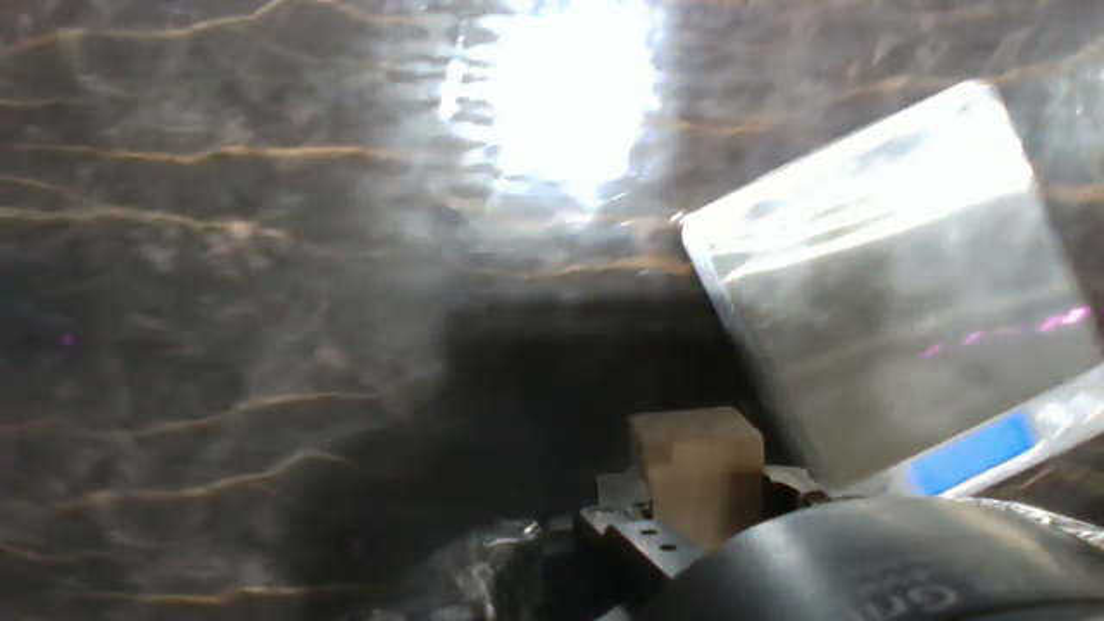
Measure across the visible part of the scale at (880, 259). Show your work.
Actual span ≈ 12.5 cm
Edges: (830, 145), (987, 485)
Span in pixels = √((987 − 830)² + (485 − 145)²) = 374 px
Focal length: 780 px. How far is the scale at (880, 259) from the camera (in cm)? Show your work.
Distance from the camera = focal length × actual span / span in pixels = 780 × 12.5 / 374 = 26.1 cm
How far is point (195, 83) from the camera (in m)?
0.244
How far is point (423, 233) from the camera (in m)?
0.253
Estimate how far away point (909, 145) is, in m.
0.251
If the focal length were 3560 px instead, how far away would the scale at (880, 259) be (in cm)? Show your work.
Distance from the camera = focal length × actual span / span in pixels = 3560 × 12.5 / 374 = 119.0 cm
